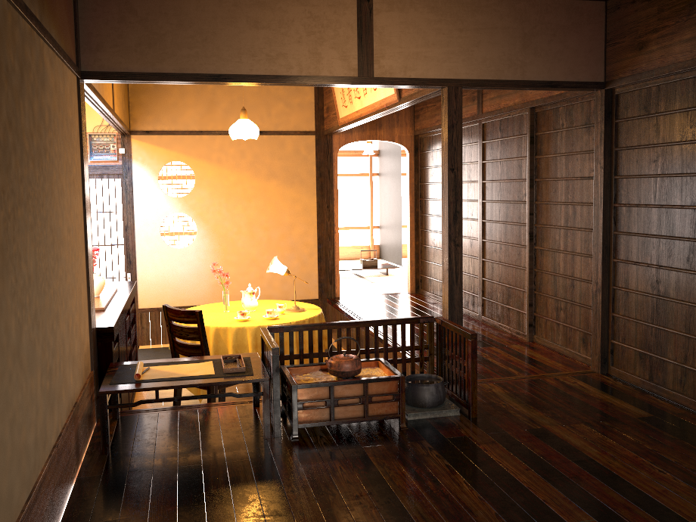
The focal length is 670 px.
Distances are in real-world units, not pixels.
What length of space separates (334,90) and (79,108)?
12.4 feet

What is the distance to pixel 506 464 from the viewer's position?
3.29m

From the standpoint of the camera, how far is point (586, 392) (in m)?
4.42

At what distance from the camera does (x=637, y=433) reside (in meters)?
3.68

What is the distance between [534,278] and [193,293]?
405 cm

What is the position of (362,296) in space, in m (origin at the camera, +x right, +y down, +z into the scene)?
(0.18, 0.44, 8.44)

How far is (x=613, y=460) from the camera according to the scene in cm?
333

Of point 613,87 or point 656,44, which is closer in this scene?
point 656,44

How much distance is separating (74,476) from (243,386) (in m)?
3.03

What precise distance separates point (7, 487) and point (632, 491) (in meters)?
2.50

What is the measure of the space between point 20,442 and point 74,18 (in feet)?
8.20

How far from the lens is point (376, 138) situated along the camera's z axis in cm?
827

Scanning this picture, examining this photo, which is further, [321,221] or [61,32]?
[321,221]

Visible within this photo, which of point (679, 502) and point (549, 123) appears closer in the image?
point (679, 502)

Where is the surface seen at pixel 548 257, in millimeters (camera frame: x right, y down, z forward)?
(1656, -29, 5583)

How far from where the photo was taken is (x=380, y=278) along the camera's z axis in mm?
10110

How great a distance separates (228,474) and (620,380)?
2874 mm

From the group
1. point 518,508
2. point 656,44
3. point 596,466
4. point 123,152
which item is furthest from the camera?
point 123,152

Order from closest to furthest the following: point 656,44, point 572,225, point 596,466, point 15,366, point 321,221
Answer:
point 15,366, point 596,466, point 656,44, point 572,225, point 321,221

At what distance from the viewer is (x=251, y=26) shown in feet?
13.2

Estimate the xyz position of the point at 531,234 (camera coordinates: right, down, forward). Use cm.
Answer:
(157, -22, 575)

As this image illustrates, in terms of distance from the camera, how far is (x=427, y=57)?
14.1 feet

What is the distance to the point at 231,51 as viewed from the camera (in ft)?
13.1
